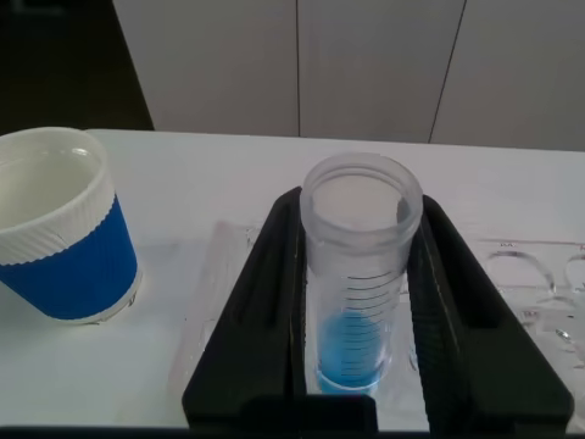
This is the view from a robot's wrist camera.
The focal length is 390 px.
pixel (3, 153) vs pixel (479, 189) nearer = pixel (3, 153)
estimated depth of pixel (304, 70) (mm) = 1039
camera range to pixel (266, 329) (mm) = 76
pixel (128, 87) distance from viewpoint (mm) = 1993
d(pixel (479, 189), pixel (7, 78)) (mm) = 2530
